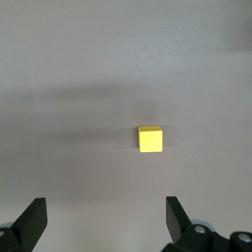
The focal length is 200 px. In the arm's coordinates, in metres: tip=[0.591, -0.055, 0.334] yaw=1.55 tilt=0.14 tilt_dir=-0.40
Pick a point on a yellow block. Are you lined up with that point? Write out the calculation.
Yellow block: at (150, 139)
Going straight down, the gripper lands at: (121, 117)
Gap right in the picture ~ 0.066 m
Gap up in the picture ~ -0.039 m
Picture right, in the arm's axes = (cos(yaw), sin(yaw)) = (cos(1.55), sin(1.55)) = (0.021, 1.000)
Picture up, in the arm's axes = (-sin(yaw), cos(yaw)) = (-1.000, 0.021)
Move = gap right * picture right + gap up * picture up = 0.066 * (0.021, 1.000) + (-0.039) * (-1.000, 0.021) = (0.040, 0.065) m
New position = tip + move = (0.591, -0.055) + (0.040, 0.065) = (0.631, 0.010) m
Distance to move = sqrt(0.040**2 + 0.065**2) = 0.076 m
Lined up (within 0.02 m)? 0.076 >= 0.02, so no
